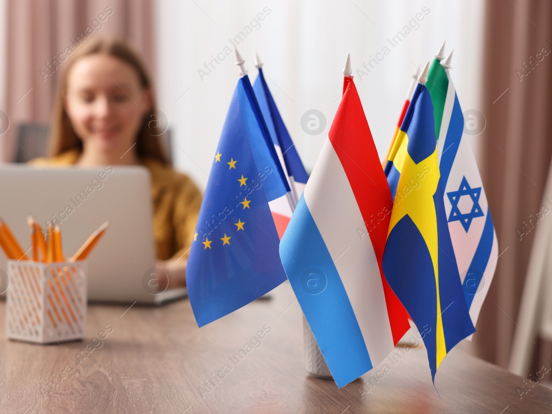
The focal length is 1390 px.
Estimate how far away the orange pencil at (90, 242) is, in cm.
186.0
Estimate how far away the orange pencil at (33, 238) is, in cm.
182.5
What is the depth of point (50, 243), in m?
1.827
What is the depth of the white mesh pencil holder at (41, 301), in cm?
180.7
